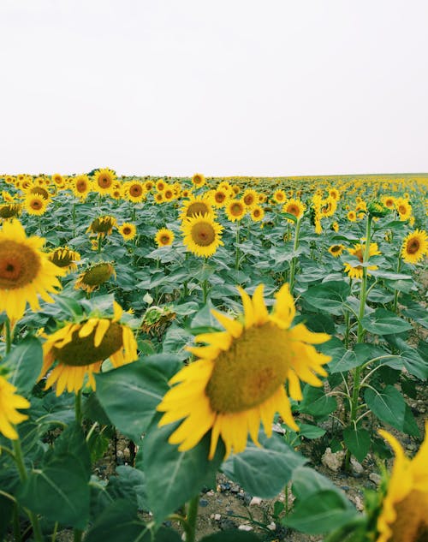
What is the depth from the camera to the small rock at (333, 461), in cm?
266.6
